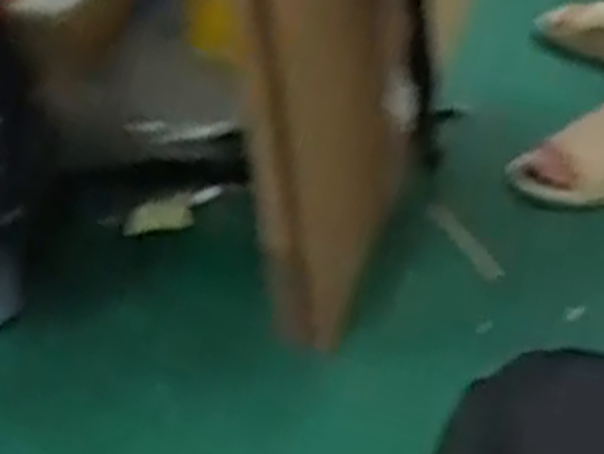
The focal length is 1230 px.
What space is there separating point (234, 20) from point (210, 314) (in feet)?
1.158

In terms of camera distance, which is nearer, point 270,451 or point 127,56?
point 270,451

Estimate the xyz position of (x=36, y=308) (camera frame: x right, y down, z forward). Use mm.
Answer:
(-302, 93, 1387)

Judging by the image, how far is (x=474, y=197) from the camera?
1.611m

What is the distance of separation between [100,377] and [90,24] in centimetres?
49.3

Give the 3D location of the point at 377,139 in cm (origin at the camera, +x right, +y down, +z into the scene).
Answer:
(9.5, -11.1, 157.9)

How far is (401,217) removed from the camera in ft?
4.705

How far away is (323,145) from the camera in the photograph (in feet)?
5.187

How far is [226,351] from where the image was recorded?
139.6 centimetres

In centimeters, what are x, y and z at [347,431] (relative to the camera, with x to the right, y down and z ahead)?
(4.7, 21.4, 131.2)

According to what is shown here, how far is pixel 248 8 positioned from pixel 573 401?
2.247 ft

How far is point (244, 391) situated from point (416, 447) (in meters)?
0.189

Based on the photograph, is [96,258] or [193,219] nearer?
[96,258]

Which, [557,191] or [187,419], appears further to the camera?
[557,191]

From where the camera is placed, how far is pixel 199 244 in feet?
5.114

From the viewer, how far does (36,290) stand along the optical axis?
1.371 metres

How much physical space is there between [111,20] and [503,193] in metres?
0.553

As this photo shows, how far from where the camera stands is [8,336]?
4.640 feet

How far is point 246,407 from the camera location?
4.337ft

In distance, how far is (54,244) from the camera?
135.7 centimetres

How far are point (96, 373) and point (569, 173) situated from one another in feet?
2.028
